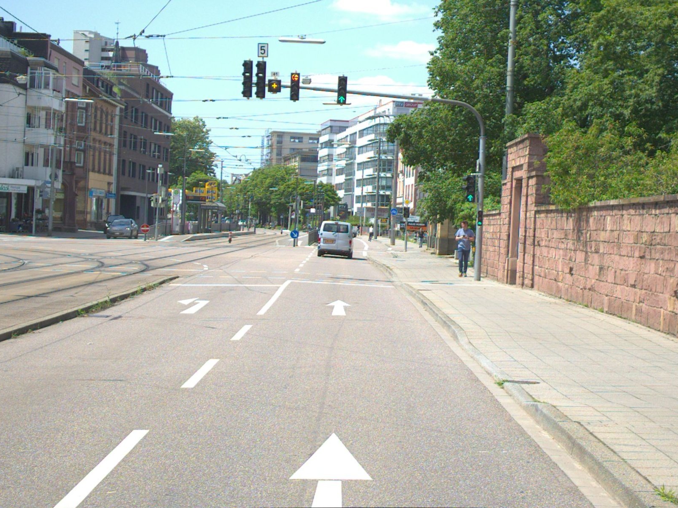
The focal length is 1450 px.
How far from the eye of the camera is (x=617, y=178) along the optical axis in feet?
89.6

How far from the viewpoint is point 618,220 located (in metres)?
25.5

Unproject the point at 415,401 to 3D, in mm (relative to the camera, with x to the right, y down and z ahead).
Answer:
(671, 1294, 12839)

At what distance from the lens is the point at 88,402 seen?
12.5 meters

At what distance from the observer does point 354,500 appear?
26.6ft

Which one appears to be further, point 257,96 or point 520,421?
point 257,96

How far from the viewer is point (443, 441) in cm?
1022

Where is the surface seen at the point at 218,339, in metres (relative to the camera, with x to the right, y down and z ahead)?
(-1.64, 1.15, 19.70)

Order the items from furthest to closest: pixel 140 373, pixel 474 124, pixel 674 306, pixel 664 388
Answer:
pixel 474 124
pixel 674 306
pixel 140 373
pixel 664 388

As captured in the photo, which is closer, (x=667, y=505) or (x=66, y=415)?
(x=667, y=505)

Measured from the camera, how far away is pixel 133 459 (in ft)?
31.1

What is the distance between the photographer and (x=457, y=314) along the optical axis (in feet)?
79.3

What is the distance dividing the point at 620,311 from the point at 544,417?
13695 mm

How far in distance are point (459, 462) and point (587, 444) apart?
89 cm

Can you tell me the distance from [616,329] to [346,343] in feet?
13.5

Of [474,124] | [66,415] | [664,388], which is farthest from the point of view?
[474,124]

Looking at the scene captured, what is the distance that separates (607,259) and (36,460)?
1837 centimetres

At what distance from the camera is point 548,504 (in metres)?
8.02

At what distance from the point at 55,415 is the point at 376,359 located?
5929 millimetres

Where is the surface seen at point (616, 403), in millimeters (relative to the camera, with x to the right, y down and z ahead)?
(2360, 1261, 12304)

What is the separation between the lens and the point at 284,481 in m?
8.80

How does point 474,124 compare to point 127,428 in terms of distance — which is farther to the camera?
point 474,124

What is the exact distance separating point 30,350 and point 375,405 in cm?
676
